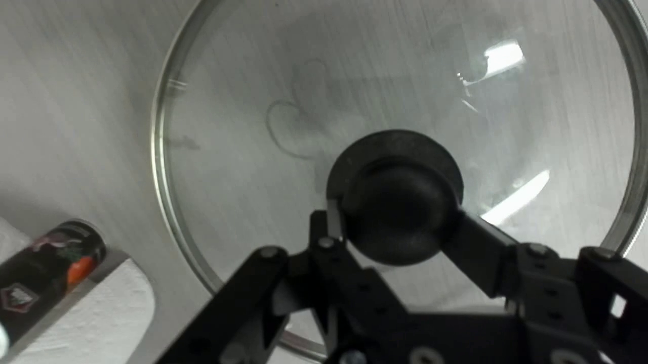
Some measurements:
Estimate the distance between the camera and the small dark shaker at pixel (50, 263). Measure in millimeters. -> 229
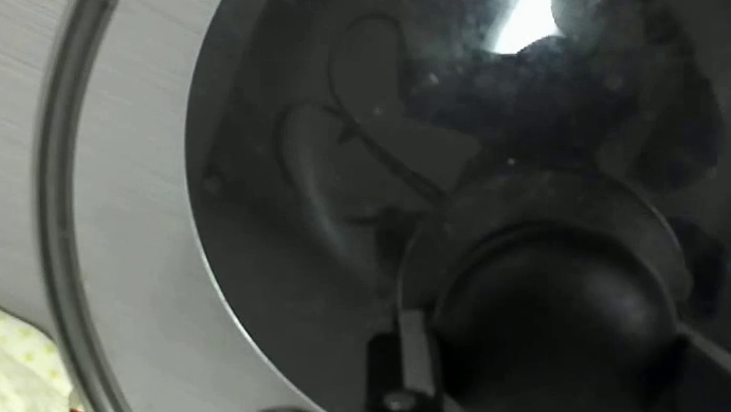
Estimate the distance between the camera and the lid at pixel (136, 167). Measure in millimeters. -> 443
